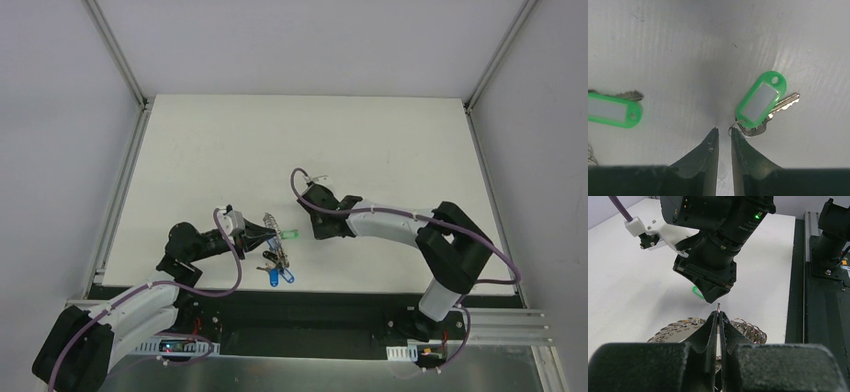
**Check whether the end effector's approach axis comes within 1.4 centimetres of the loose green key at x=762, y=103. Return a boolean.**
false

**Is the separation between the tethered green key at x=610, y=111 and the tool tip below 20 centimetres? Return a boolean.**
true

